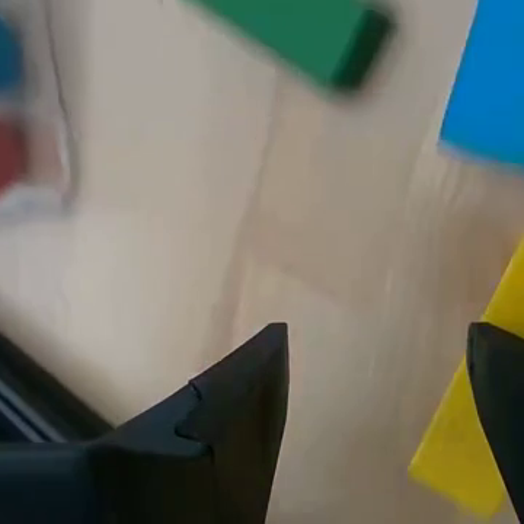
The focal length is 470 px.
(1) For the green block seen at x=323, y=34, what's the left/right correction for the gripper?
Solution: 0.012 metres left
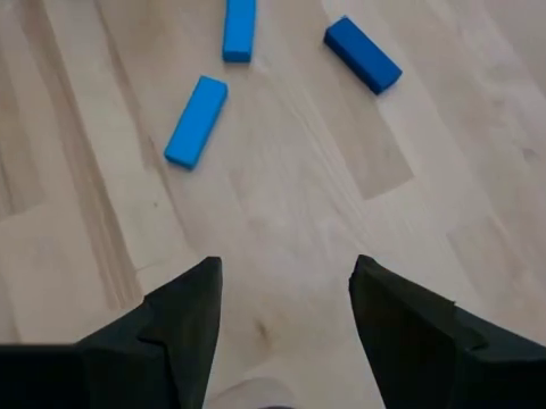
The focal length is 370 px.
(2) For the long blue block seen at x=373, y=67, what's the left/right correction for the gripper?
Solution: 0.088 metres right
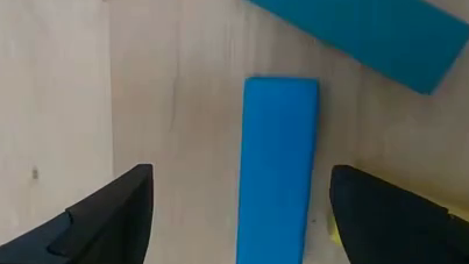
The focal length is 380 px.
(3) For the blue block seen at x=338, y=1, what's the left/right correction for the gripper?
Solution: 0.031 metres right
